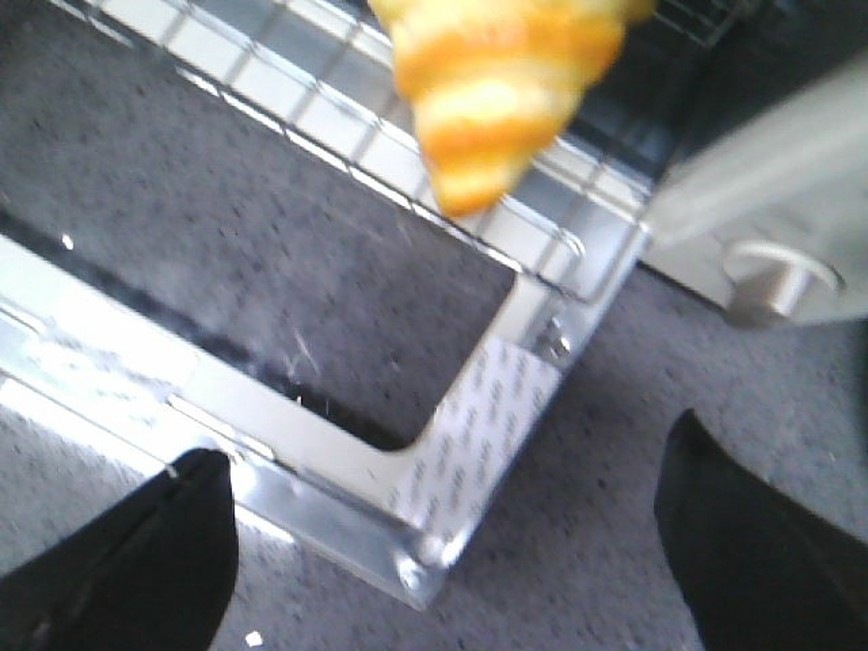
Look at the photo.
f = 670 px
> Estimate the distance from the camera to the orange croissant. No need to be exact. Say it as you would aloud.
Seven inches.
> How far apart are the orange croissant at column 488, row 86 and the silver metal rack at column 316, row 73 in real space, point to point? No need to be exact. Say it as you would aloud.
Four inches.
